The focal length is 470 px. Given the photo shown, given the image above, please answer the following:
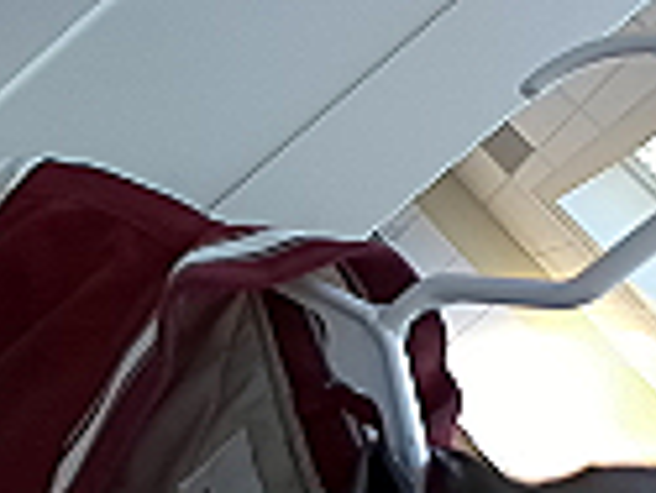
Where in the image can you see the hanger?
(653,222)

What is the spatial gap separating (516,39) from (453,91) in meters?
0.062

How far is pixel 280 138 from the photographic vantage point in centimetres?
35.8

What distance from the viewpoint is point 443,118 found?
352mm

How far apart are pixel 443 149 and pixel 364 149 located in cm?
5.7

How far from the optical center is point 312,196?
0.347 metres

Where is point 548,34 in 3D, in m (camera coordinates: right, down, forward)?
(0.163, -0.158, 0.357)

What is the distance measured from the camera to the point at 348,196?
0.346m

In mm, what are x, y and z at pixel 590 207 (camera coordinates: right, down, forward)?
(1079, -161, 1971)

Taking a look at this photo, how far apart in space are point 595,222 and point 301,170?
1.957m

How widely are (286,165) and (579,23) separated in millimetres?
241

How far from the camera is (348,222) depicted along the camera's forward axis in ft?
1.120

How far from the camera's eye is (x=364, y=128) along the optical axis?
1.156 feet

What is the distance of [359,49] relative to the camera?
0.363 meters

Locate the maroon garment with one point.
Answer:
(39, 343)

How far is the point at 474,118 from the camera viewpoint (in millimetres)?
352
